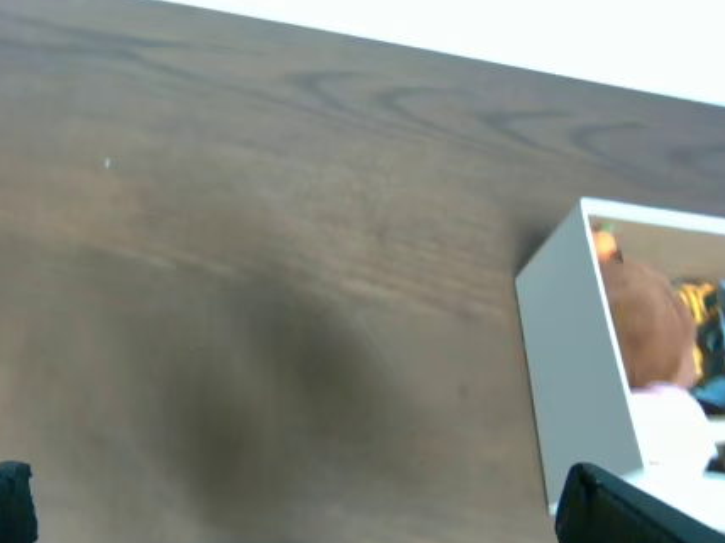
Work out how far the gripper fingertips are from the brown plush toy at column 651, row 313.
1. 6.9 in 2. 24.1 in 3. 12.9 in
3. 12.9 in

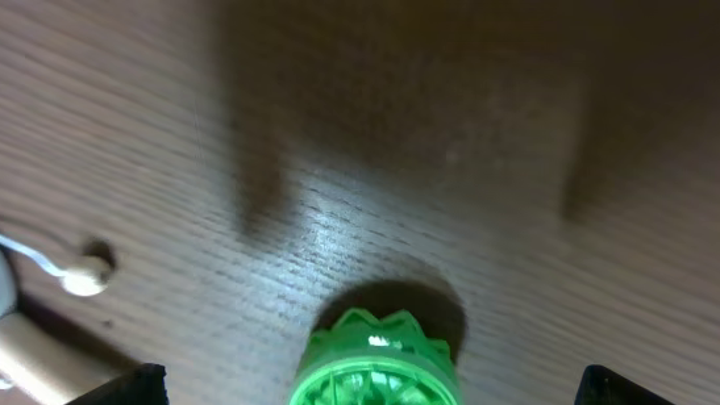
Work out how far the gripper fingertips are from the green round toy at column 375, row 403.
1.0 in

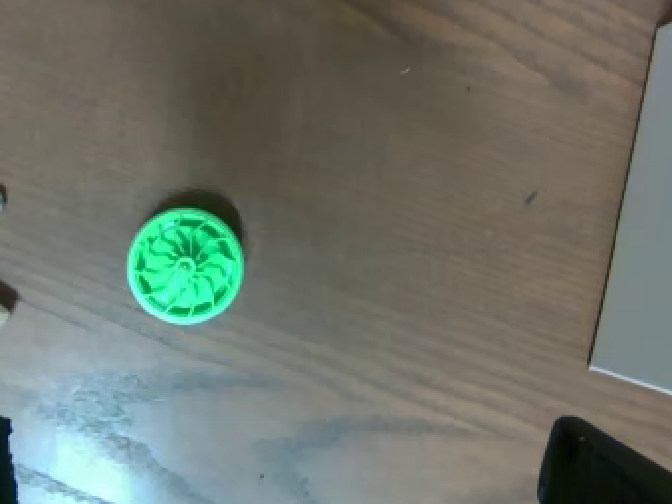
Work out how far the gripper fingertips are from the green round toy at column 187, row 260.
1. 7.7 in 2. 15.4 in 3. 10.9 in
1. 7.7 in

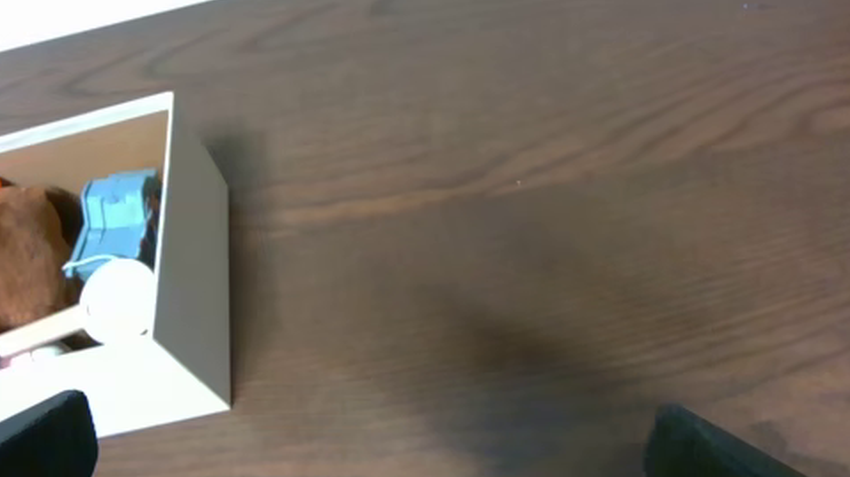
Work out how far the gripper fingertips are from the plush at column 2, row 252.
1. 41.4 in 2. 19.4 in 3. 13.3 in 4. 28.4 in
3. 13.3 in

